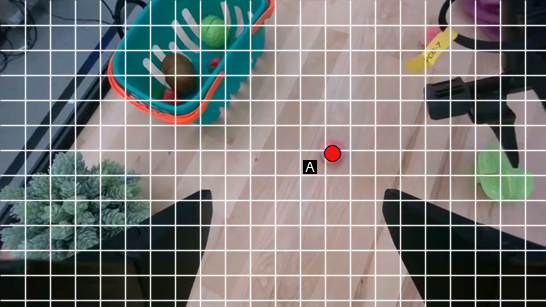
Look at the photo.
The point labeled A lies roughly two hundred seventy millimetres from the fingertips.
